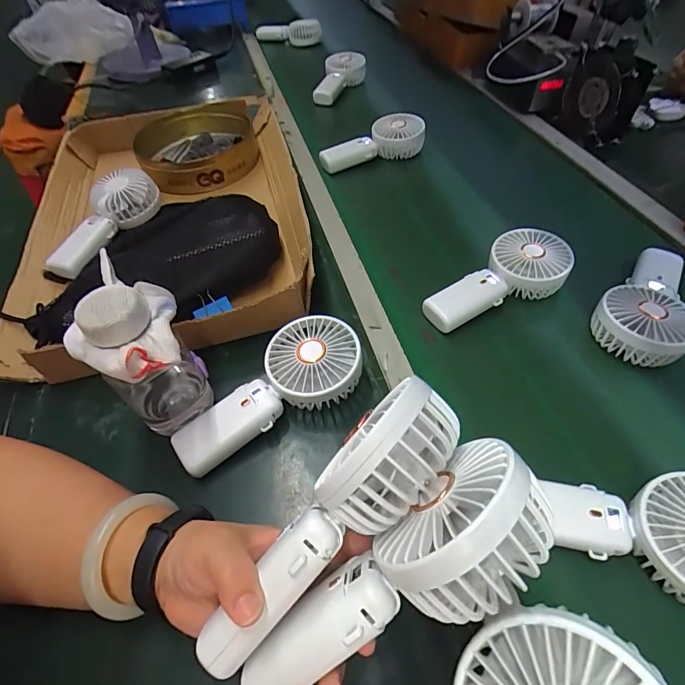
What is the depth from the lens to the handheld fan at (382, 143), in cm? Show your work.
Edges: (319, 152), (425, 131)
Actual size parallel to the image plane ≈ 19.0 cm
Size in the image = √((425 − 319)² + (152 − 131)²) = 108 px
Focal length ≈ 400 px
Distance from the camera = focal length × actual size ÷ size in the image = 400 × 19.0 ÷ 108 = 70.4 cm
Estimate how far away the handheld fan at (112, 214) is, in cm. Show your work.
Edges: (45, 270), (155, 183)
Actual size parallel to the image plane ≈ 18.6 cm
Size in the image = √((155 − 45)² + (270 − 183)²) = 140 px
Distance from the camera = focal length × actual size ÷ size in the image = 400 × 18.6 ÷ 140 = 53.1 cm
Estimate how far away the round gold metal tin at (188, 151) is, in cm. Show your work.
Edges: (133, 149), (259, 149)
Actual size parallel to the image plane ≈ 21.2 cm
Size in the image = 259 − 133 = 126 px
Distance from the camera = focal length × actual size ÷ size in the image = 400 × 21.2 ÷ 126 = 67.3 cm
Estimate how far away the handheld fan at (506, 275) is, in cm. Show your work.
Edges: (421, 305), (572, 251)
Actual size parallel to the image plane ≈ 18.6 cm
Size in the image = √((572 − 421)² + (305 − 251)²) = 160 px
Distance from the camera = focal length × actual size ÷ size in the image = 400 × 18.6 ÷ 160 = 46.5 cm
